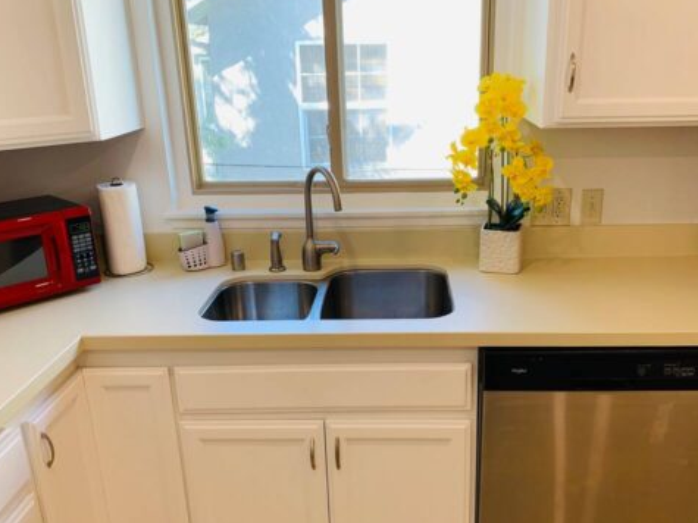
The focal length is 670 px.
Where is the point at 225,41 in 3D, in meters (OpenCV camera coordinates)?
(-0.38, -0.68, 2.14)

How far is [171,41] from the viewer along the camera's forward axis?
2.12 metres

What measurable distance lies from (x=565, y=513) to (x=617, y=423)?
305 millimetres

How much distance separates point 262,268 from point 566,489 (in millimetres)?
1126

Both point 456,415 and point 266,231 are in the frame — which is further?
point 266,231

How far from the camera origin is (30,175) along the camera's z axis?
2174mm

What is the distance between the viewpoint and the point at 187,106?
7.15ft

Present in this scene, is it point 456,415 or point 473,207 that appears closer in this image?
point 456,415

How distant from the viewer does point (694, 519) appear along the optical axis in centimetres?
175

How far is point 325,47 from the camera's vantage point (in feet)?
6.93

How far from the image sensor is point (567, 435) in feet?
5.54

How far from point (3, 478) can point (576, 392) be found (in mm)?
1301

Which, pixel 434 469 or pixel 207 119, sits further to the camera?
pixel 207 119

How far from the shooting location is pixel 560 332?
160 cm

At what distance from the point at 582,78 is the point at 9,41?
1424 mm

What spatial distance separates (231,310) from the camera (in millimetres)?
2102

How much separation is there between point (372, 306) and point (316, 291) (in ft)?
0.69

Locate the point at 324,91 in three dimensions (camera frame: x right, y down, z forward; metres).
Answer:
(-0.08, -0.54, 2.15)

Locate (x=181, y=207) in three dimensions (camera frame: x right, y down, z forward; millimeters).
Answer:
(-550, -175, 2244)

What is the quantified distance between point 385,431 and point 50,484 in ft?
2.66

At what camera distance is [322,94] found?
2.16 m
